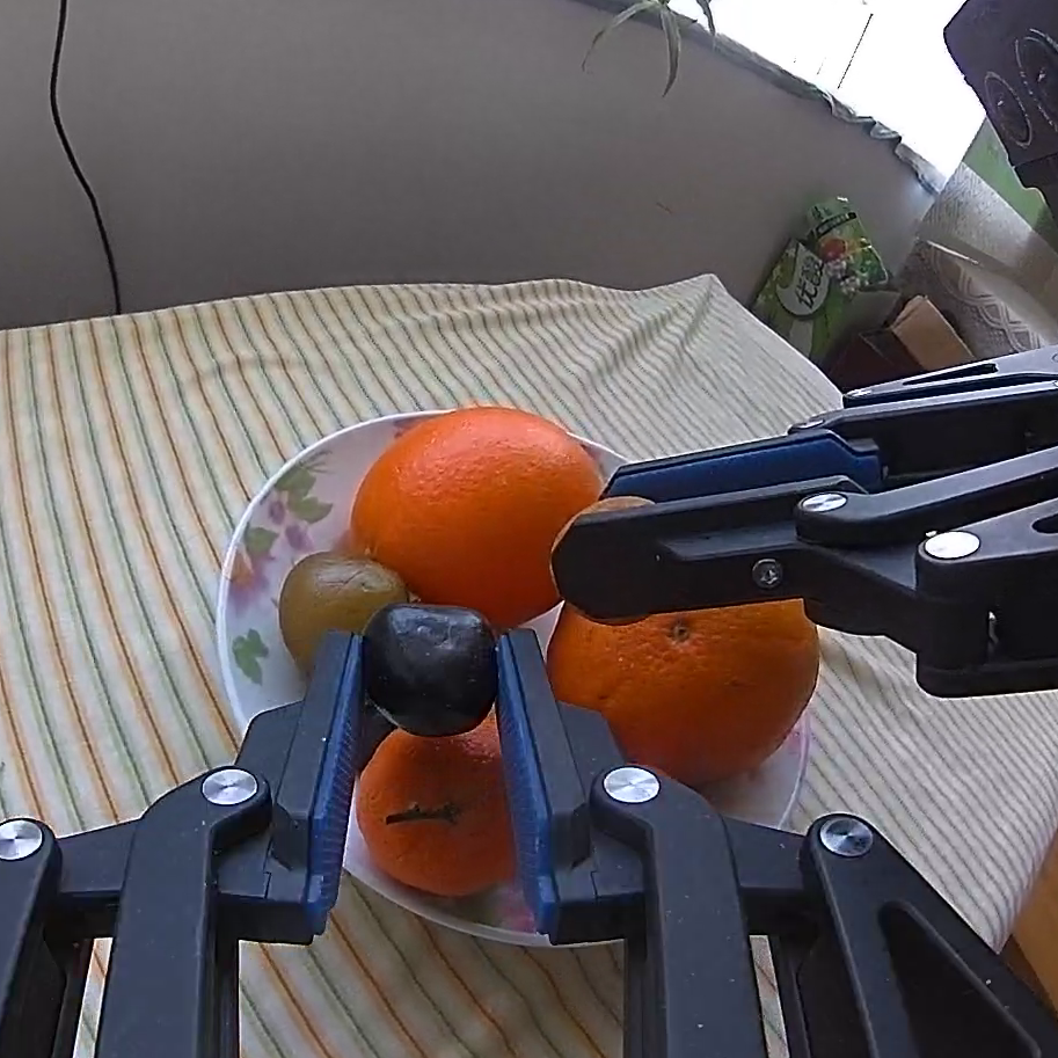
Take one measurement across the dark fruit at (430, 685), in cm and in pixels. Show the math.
Physical span ≈ 2.2 cm
Edges: (430, 605), (430, 735)
Span in pixels = 735 - 605 = 130 px
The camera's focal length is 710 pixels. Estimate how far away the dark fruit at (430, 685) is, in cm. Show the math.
Distance from the camera = focal length * physical span / span in pixels = 710 * 2.2 / 130 = 12.0 cm
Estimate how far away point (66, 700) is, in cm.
16.5
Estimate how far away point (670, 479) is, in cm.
14.2
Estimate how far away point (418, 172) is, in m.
0.48
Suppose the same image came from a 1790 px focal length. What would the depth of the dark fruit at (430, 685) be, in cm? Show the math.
Distance from the camera = focal length * physical span / span in pixels = 1790 * 2.2 / 130 = 30.3 cm
